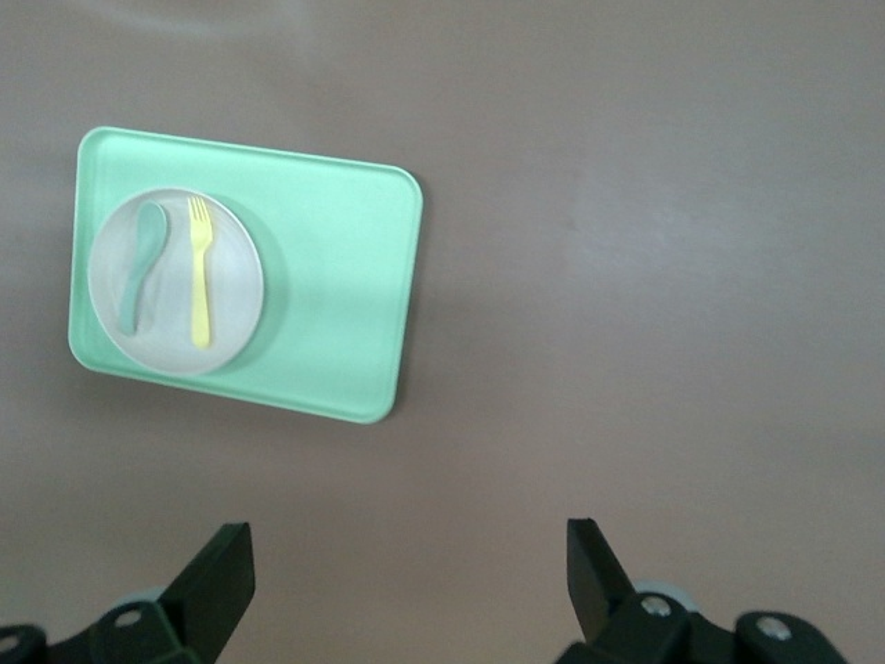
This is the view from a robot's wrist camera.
What is the two-direction offset between the gripper axis and the tray at (347, 277)?
(A) right: 87 mm / up: 73 mm
(B) left: 87 mm / up: 73 mm
(C) right: 87 mm / down: 73 mm
(D) left: 87 mm / down: 73 mm
-> (B)
Along the approach direction, how far is the tray at (347, 277) past the fingertips?
(A) 225 mm
(B) 405 mm
(C) 125 mm
-> (B)
